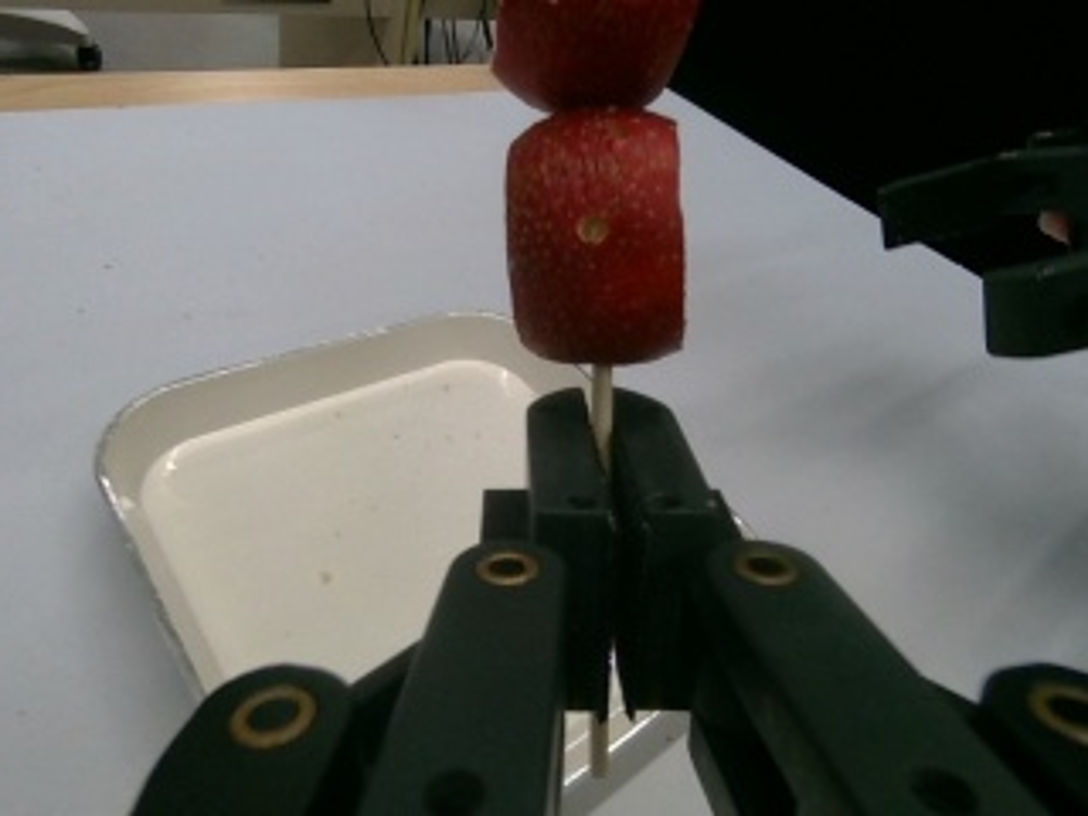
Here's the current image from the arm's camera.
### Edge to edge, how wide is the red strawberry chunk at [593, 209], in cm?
Looks like 1.9 centimeters.

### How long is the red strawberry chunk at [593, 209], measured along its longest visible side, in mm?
I'd guess 27 millimeters.

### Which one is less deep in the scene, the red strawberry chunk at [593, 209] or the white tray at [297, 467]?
The red strawberry chunk.

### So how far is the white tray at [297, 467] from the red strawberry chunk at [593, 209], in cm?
16.6 centimeters

